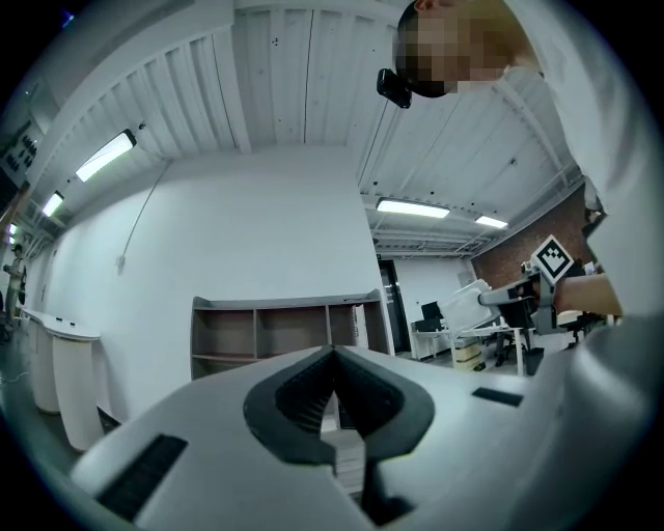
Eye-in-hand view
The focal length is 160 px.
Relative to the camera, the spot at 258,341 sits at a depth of 0.60 m.
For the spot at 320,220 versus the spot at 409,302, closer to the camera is the spot at 320,220.
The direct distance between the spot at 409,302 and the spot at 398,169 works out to 3.29 m.
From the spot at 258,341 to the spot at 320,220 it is 0.80 m.
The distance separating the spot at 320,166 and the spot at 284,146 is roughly 0.52 m.
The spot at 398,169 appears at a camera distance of 1.83 m.
